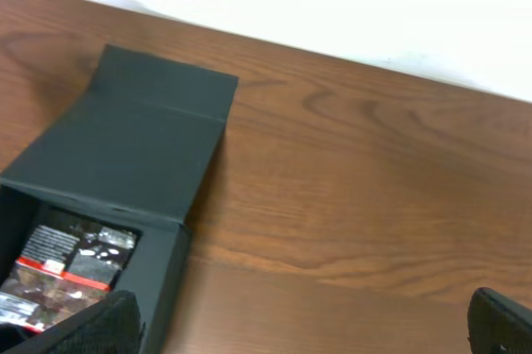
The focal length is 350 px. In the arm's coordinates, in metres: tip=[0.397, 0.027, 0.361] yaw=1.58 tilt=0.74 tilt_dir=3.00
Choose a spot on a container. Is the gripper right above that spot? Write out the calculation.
Container: pixel (121, 128)
Where the gripper would land: (260, 301)
Gap right in the picture ≈ -0.193 m
Gap up in the picture ≈ 0.217 m
Picture right, in the arm's axes = (cos(yaw), sin(yaw)) = (cos(1.58), sin(1.58)) = (-0.009, 1.000)
Picture up, in the arm's axes = (-sin(yaw), cos(yaw)) = (-1.000, -0.009)
Move = gap right · picture right + gap up · picture up = -0.193 · (-0.009, 1.000) + 0.217 · (-1.000, -0.009) = (-0.215, -0.195) m
Target = tip + move = (0.397, 0.027) + (-0.215, -0.195) = (0.182, -0.168) m
Distance to move = √((-0.215)² + (-0.195)²) = 0.290 m
Lined up (within 0.02 m)? 0.290 ≥ 0.02, so no
